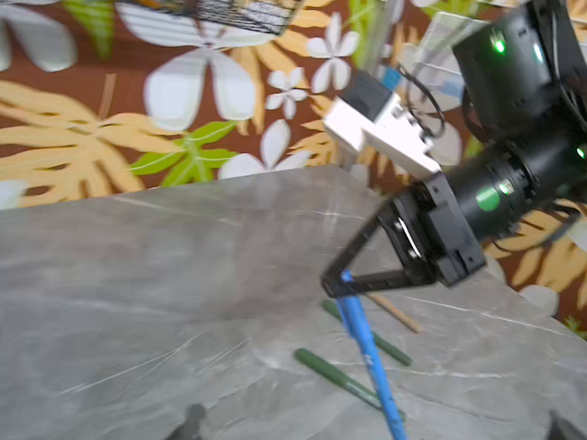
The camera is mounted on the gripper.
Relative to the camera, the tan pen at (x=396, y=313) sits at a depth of 51 cm.
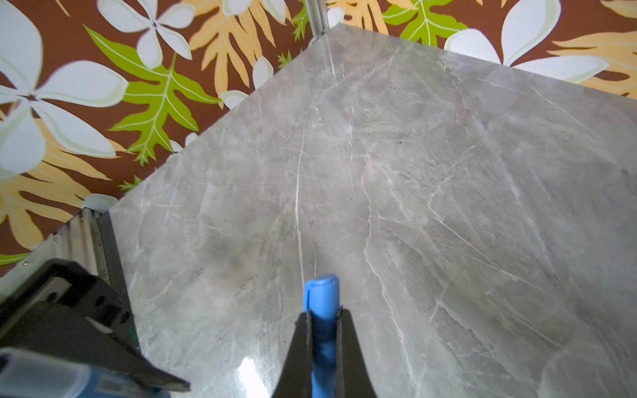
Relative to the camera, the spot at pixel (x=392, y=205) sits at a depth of 32 cm.
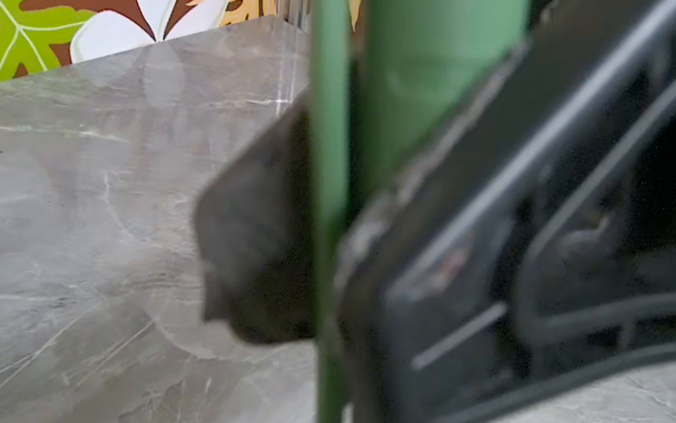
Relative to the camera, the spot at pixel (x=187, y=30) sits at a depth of 76 cm.
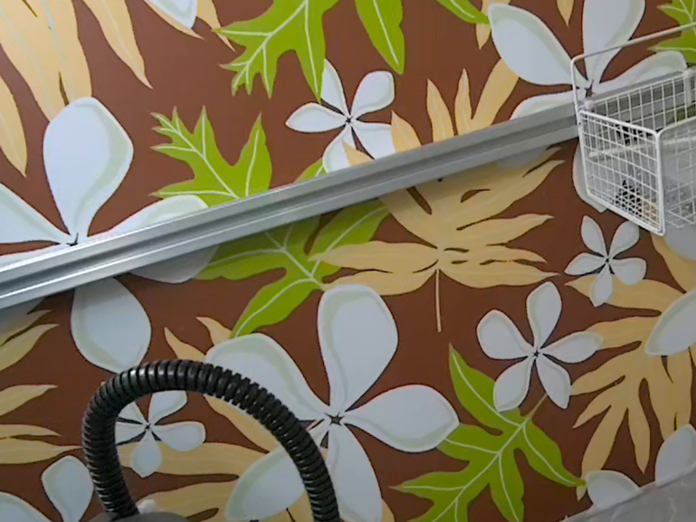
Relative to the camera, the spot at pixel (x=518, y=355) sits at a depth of 66 cm.
